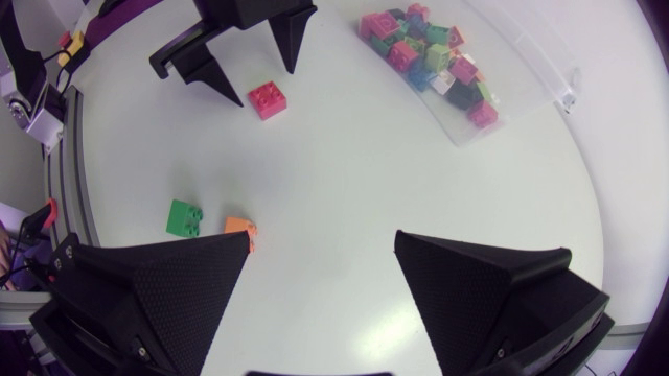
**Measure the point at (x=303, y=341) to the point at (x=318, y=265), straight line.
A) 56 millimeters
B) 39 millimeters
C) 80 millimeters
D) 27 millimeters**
C

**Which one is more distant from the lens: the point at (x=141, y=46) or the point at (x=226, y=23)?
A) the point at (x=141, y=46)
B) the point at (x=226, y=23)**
A

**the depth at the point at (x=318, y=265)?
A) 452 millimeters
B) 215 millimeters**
B

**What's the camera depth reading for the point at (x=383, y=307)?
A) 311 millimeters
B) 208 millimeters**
B

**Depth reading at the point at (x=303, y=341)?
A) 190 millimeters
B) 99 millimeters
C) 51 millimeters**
A

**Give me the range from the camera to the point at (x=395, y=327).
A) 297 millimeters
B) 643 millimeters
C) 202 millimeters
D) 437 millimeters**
C

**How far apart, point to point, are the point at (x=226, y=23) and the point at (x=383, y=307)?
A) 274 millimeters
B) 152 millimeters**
A

